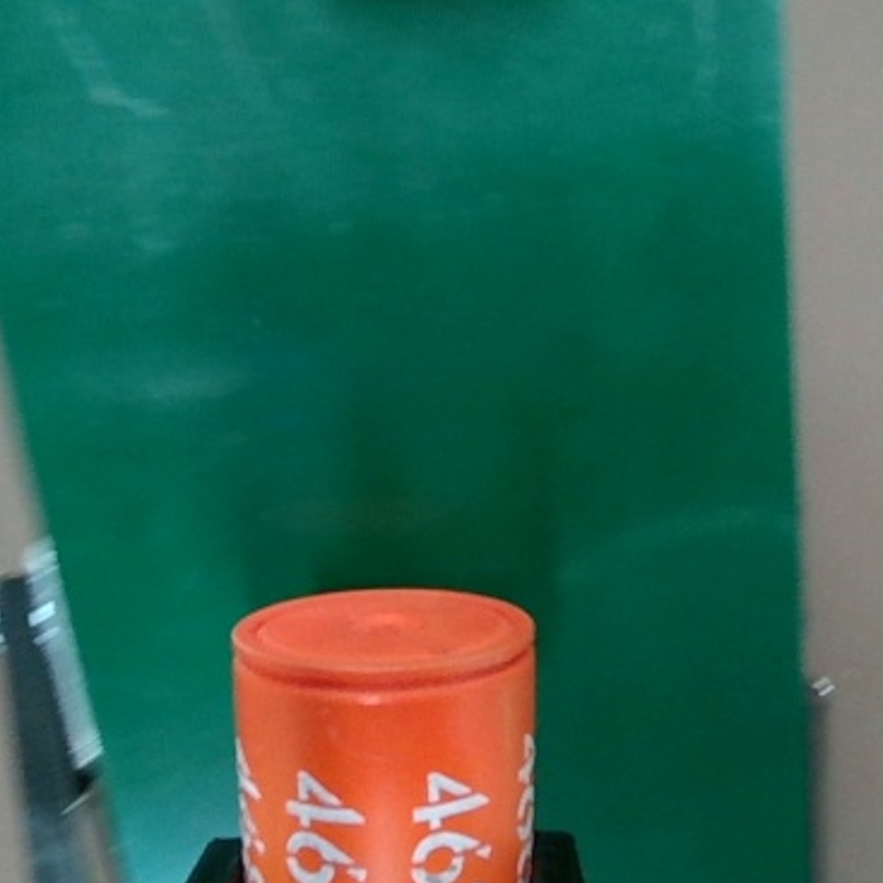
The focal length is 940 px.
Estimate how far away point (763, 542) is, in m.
0.19
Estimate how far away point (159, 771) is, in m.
0.19
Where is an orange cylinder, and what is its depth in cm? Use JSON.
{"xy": [381, 701], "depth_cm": 12.2}
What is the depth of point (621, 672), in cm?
19.5
